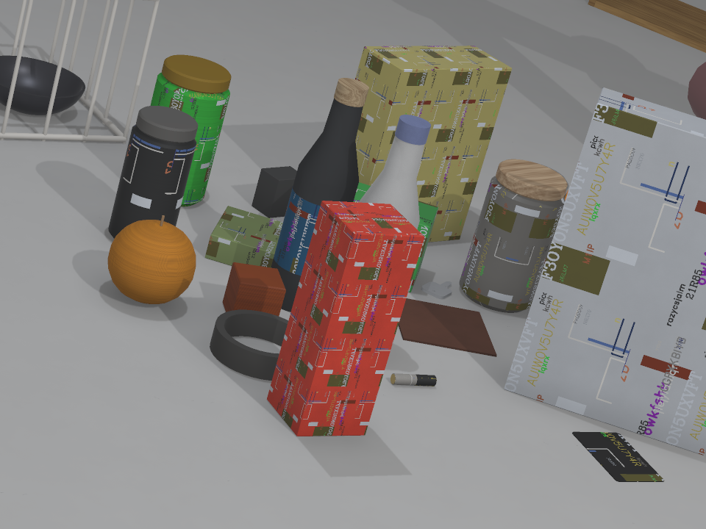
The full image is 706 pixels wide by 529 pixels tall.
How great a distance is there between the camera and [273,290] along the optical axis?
6.608 feet

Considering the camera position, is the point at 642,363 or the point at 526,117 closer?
the point at 642,363

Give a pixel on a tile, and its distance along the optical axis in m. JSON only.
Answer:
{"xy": [445, 327], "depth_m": 2.140}

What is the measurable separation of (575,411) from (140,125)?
500 mm

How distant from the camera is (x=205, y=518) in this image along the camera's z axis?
1.69 metres

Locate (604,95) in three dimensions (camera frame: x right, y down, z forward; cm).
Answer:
(22.9, -15.4, 196.0)

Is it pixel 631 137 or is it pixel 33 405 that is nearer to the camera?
pixel 33 405

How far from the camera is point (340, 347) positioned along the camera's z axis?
1827 mm

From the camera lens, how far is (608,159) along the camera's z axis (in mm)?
1950

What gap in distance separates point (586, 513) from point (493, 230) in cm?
41.5

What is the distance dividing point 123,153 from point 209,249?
0.25 meters

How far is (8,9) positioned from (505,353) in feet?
2.96

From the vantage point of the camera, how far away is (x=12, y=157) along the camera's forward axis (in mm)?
2252

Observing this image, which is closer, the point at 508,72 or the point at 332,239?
the point at 332,239

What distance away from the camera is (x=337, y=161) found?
6.655 feet

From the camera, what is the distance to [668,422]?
2.03 meters

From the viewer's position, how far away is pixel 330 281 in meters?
1.81

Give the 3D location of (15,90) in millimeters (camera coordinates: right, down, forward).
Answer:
(-366, -189, 2331)
